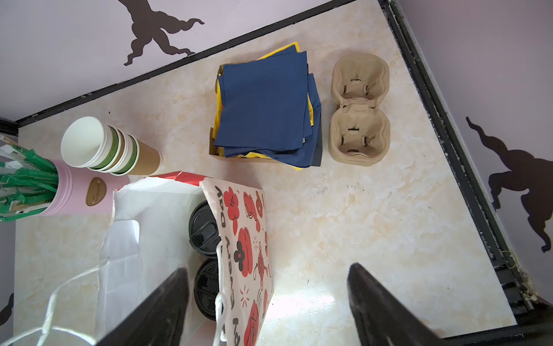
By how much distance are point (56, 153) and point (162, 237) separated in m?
0.56

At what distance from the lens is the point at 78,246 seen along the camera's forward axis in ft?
1.66

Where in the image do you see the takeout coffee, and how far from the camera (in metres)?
(205, 229), 0.307 metres

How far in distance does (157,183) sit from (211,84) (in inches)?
14.77

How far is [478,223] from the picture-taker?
0.39 metres

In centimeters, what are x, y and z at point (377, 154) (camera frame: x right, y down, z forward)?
(20.2, -1.7, 36.0)

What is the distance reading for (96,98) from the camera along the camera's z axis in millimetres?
597

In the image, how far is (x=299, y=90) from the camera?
415 mm

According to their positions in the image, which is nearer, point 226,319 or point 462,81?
point 226,319

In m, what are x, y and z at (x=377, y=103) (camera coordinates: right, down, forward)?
(0.212, -0.111, 0.377)

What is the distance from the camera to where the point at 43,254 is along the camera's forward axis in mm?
520

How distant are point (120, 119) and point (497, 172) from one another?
895 mm

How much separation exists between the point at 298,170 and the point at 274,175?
2.21 inches

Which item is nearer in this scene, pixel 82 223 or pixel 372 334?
pixel 372 334

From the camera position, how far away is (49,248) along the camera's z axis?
520mm

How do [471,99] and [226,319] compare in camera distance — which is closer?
[226,319]

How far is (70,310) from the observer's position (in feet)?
1.58

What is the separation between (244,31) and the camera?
21.57 inches
